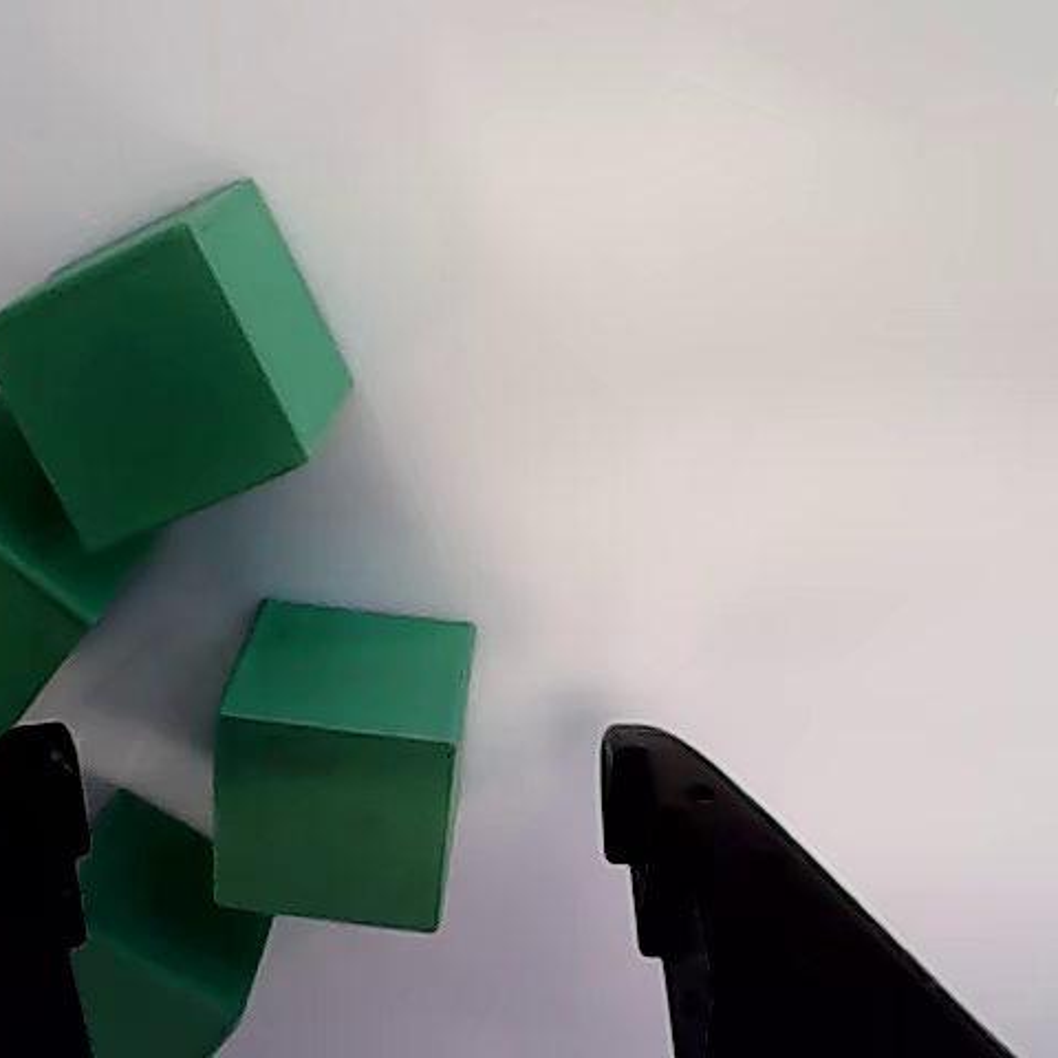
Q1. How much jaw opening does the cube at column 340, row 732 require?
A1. 21 mm

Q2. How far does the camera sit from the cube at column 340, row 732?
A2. 99 mm

